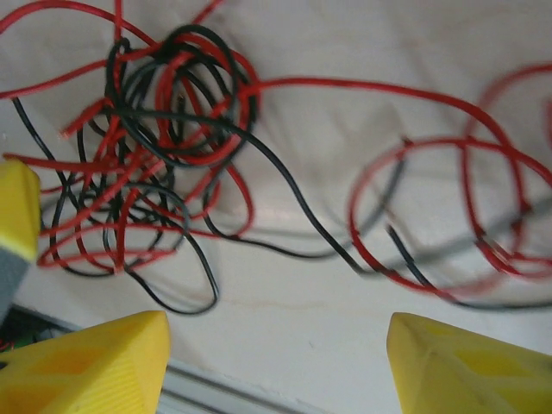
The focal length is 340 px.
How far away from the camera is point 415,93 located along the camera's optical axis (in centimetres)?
13.5

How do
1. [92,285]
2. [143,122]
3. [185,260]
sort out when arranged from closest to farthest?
[143,122], [185,260], [92,285]

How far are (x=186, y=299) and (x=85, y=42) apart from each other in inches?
6.55

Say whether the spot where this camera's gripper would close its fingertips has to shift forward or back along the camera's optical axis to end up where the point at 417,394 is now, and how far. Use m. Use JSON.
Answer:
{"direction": "back", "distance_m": 0.017}

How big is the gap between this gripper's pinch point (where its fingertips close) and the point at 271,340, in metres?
0.131

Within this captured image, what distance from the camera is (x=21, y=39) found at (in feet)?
0.662

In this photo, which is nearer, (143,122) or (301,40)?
(301,40)

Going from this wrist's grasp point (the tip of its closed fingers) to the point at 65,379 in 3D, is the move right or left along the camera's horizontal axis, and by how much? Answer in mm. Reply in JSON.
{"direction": "left", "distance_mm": 39}

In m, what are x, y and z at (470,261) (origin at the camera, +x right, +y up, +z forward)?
(0.088, -0.025, 0.152)

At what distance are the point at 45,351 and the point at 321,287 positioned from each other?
0.455ft

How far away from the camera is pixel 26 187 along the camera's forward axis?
13.7 centimetres

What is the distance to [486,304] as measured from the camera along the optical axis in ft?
0.511

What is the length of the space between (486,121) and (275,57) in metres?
0.090

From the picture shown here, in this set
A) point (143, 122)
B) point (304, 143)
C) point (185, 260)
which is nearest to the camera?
point (304, 143)

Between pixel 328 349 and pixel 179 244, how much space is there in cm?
11.0

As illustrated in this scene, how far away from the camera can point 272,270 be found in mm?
194

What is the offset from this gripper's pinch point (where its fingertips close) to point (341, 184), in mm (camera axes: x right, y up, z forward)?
(31, 44, 67)

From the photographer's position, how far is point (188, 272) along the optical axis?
220mm

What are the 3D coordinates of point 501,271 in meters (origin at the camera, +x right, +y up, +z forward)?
(0.100, -0.028, 0.147)

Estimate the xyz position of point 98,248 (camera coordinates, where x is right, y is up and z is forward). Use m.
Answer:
(-0.128, -0.030, 0.245)

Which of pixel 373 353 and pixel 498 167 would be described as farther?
pixel 373 353

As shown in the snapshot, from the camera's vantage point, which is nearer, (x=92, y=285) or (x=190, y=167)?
(x=190, y=167)

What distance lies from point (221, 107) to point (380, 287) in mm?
118

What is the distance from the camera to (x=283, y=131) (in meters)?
0.162

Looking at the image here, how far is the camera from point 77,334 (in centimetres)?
7.7

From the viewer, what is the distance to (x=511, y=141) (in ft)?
0.426

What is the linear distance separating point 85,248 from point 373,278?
204mm
